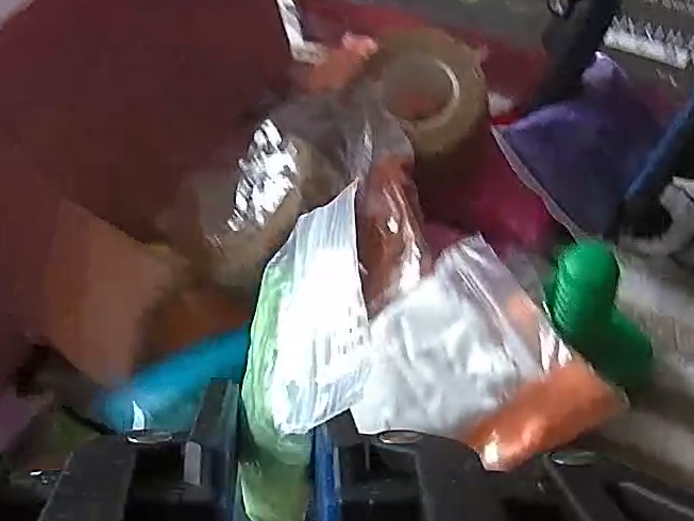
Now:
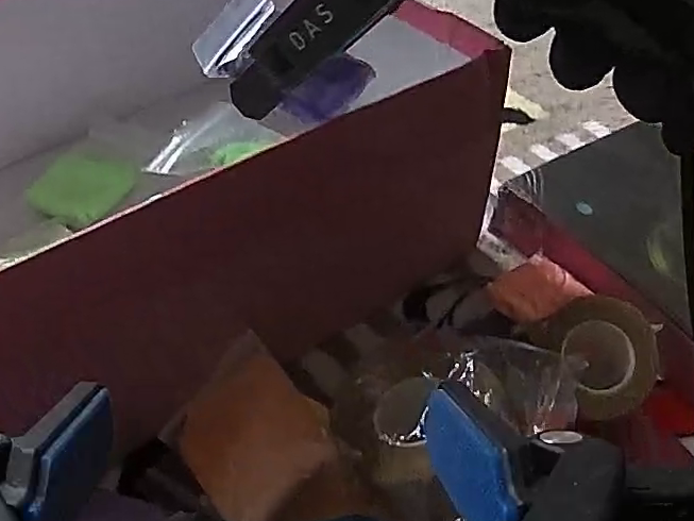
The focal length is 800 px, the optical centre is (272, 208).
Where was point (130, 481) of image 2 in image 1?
[24, 388]
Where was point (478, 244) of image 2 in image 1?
[293, 55]
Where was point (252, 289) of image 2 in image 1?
[54, 161]
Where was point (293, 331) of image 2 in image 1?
[124, 193]
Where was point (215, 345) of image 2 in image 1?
[43, 228]
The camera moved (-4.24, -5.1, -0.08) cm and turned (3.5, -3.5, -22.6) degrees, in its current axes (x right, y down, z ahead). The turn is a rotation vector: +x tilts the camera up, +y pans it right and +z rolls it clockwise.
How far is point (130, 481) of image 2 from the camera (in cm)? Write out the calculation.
Match in image 1: (24, 388)
Lens distortion: too large to triangulate
Depth by eye ≈ 25.6 cm
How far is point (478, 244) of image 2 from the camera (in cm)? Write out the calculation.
Match in image 1: (293, 55)
Lens distortion: small
Without the rotation = (293, 55) rotated by (-3.5, 3.5, 22.6) degrees = (388, 132)
Parallax in y = 132 - 244 = -112 px
Pixels from centre = 132 - 208 = -76 px
Depth = (focal length * move down - pixels from centre * move ahead) / parallax = (800 * (-5.1) - (-76) * (-0.08)) / (-112) = (-4080 - 6.08) / (-112) = -4086.08 / (-112) = 36.5 cm
